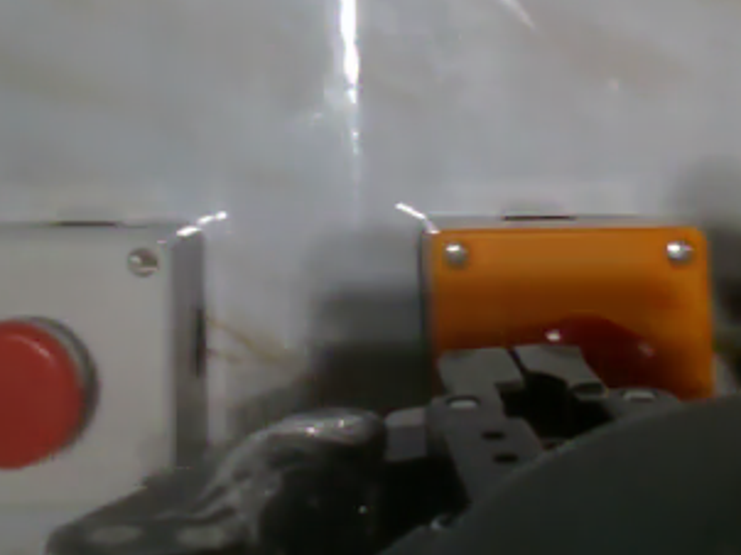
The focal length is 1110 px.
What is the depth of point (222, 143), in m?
0.361
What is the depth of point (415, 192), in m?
0.359
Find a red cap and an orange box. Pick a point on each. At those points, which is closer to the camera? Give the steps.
Red cap: at (13, 381), depth ≈ 26.5 cm
Orange box: at (590, 283), depth ≈ 29.3 cm
Depths: 26.5 < 29.3
Answer: red cap
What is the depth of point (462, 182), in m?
0.358
